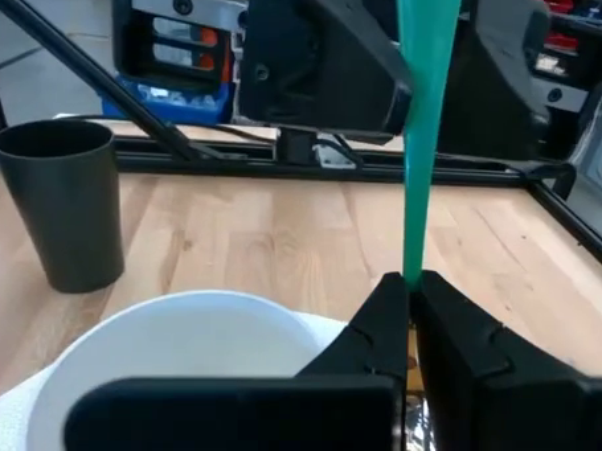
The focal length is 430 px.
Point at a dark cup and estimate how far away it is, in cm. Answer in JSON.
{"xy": [56, 159], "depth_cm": 29.2}
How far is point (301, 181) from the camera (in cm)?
58.9
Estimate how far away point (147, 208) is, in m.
0.480
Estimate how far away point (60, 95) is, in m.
2.639
